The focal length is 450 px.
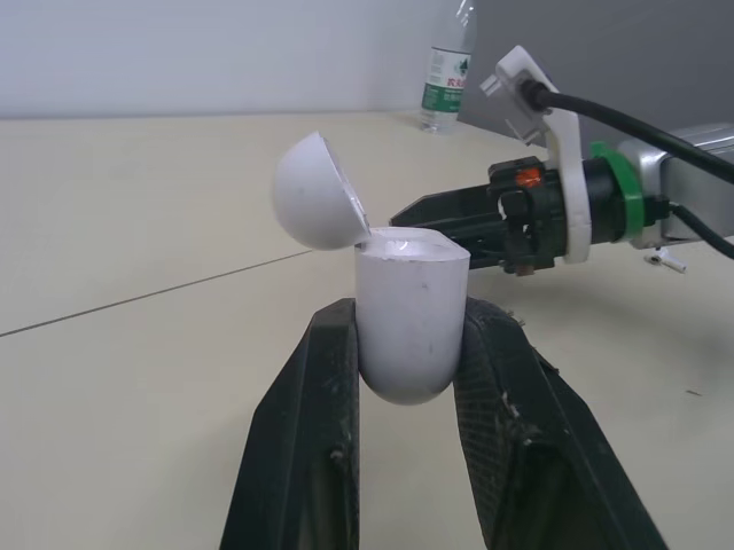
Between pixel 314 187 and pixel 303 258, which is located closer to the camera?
pixel 314 187

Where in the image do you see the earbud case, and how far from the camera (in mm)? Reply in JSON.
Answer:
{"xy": [407, 320], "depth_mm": 76}

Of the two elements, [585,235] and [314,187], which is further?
[585,235]

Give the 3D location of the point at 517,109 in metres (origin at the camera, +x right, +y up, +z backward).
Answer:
(0.068, 0.076, -0.206)

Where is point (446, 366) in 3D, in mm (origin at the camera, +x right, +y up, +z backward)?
(14, -16, -80)

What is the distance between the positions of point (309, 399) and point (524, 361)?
3.3cm

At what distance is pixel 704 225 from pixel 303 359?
21.2 centimetres

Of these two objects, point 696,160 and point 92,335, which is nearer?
point 696,160

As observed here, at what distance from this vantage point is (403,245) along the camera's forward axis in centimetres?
7.8

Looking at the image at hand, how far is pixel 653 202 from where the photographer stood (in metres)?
0.21

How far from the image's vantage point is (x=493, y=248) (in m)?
0.22

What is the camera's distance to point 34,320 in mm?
209

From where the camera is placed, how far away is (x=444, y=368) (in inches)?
3.13

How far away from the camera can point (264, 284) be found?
260 millimetres

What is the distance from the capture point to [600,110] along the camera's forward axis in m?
0.17

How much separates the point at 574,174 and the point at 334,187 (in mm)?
165

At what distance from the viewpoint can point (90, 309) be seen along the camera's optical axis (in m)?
0.22
